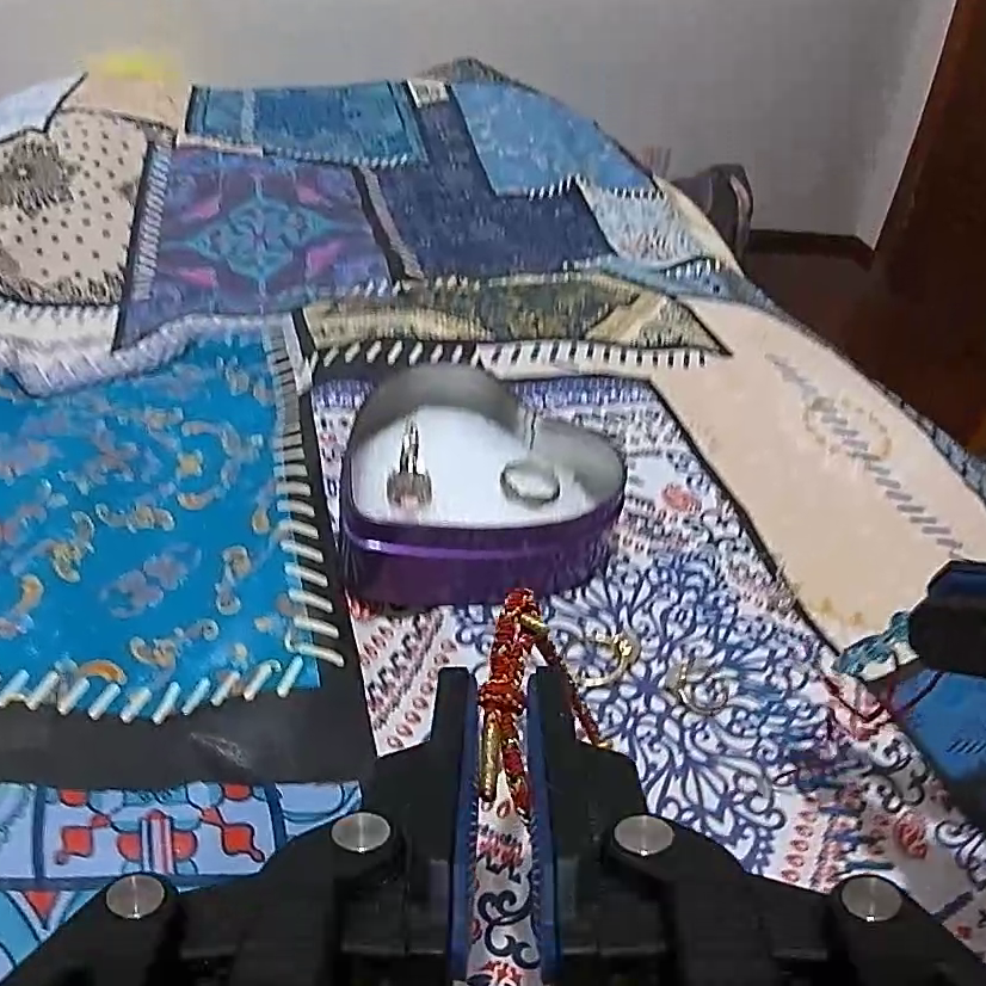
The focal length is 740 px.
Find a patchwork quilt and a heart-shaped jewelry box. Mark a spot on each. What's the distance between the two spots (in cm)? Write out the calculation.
Patchwork quilt: at (71, 521), depth ≈ 24.2 cm
Heart-shaped jewelry box: at (475, 542), depth ≈ 22.4 cm
Offset in the image plane ≈ 15.5 cm
Depth offset = 24.2 - 22.4 = 1.8 cm
Total distance = √(offset in the image plane² + depth offset²) = √(15.5² + 1.8²) = 15.6 cm
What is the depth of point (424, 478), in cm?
24.8
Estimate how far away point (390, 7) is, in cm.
119.4
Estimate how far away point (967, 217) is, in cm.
163.5
